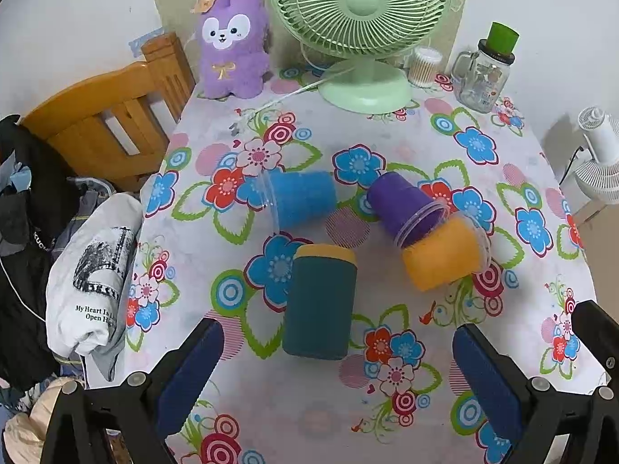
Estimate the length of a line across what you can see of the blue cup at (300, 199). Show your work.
Actual size ≈ 6.0 cm
Opposite edges: (291, 172), (308, 221)
Apparent size = sqrt((308 - 291)^2 + (221 - 172)^2) = 52 px
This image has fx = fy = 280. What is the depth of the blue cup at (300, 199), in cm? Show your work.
Distance from the camera = focal length * actual size / apparent size = 280 * 6.0 / 52 = 32.3 cm
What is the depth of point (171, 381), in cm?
6.7
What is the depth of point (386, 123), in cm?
42.8
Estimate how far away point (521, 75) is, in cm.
49.3
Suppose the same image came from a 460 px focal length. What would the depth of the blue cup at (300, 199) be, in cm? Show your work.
Distance from the camera = focal length * actual size / apparent size = 460 * 6.0 / 52 = 53.1 cm
